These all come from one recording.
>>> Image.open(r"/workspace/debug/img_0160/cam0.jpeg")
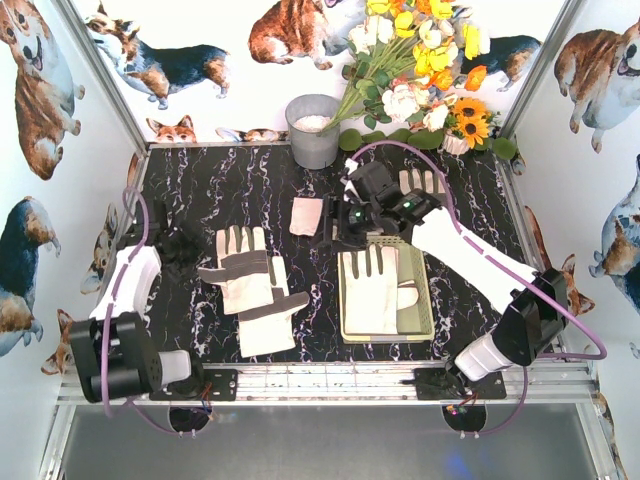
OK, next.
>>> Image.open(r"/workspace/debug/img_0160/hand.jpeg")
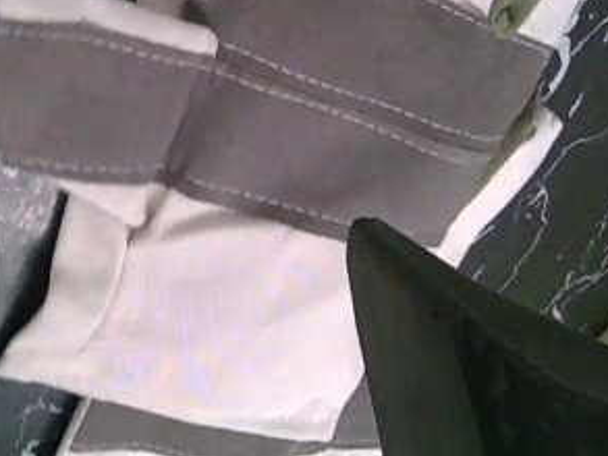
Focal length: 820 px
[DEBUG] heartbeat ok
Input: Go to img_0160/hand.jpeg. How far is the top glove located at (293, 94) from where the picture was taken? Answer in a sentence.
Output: The camera sees the top glove located at (293, 94) at a depth of 220 millimetres.
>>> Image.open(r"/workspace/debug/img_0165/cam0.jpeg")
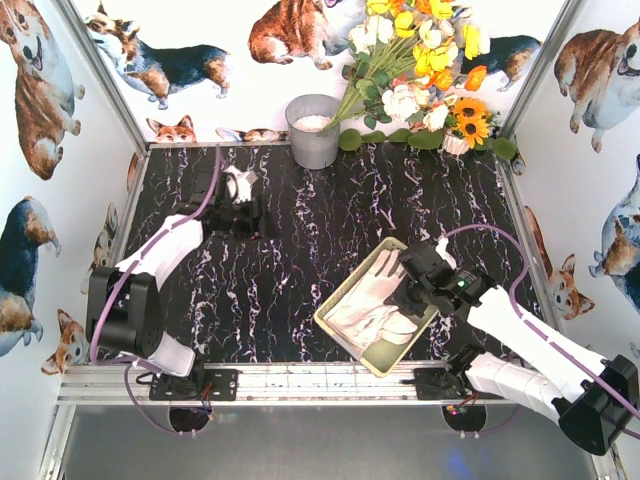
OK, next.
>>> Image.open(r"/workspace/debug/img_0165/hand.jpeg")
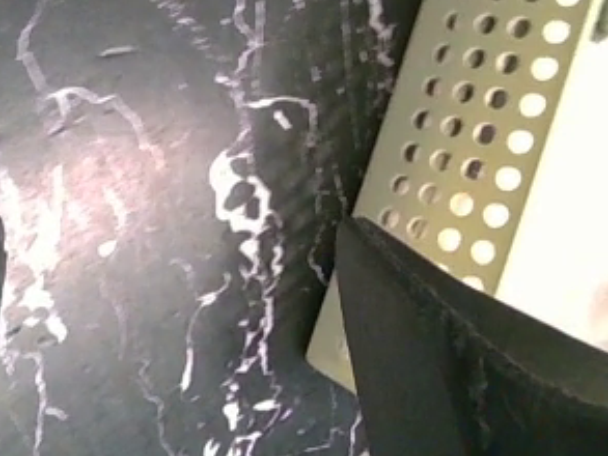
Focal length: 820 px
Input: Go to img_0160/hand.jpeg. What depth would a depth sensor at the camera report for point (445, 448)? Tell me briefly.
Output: Point (445, 448) lies at roughly 103 millimetres from the camera.
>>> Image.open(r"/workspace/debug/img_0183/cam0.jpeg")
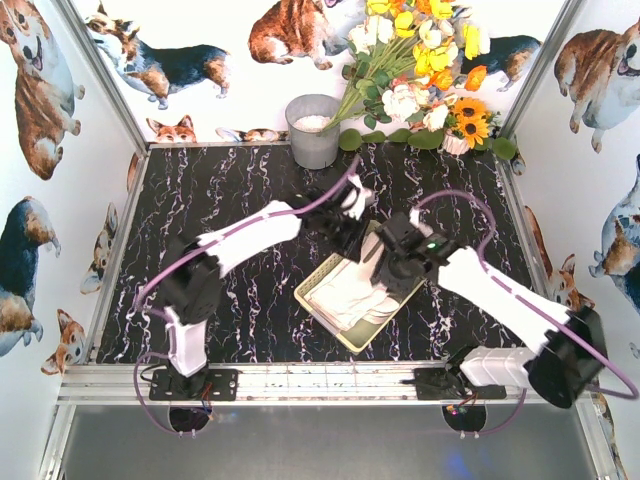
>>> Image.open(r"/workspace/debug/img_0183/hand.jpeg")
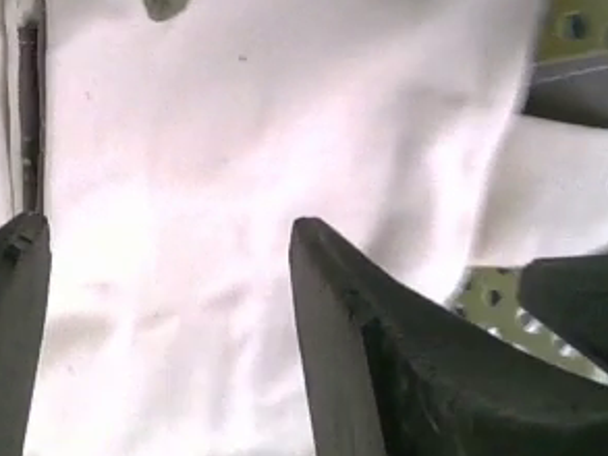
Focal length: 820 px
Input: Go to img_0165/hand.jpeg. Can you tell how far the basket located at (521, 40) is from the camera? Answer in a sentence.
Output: From where the picture was taken, the basket located at (521, 40) is about 332 millimetres away.
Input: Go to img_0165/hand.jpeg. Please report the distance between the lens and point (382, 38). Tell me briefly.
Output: The range from the camera to point (382, 38) is 361 millimetres.
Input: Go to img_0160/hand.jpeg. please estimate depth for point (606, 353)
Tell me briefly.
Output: Point (606, 353) lies at roughly 93 millimetres from the camera.
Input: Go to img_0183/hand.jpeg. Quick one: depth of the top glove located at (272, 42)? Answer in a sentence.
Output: The top glove located at (272, 42) sits 204 millimetres from the camera.
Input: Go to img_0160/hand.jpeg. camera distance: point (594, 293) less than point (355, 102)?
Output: Nope.
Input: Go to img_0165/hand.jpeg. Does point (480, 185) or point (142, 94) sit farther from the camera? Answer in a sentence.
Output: Of point (480, 185) and point (142, 94), the one farther from the camera is point (480, 185).
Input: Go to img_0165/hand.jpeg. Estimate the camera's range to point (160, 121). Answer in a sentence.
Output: As far as I can tell, point (160, 121) is 288 millimetres from the camera.
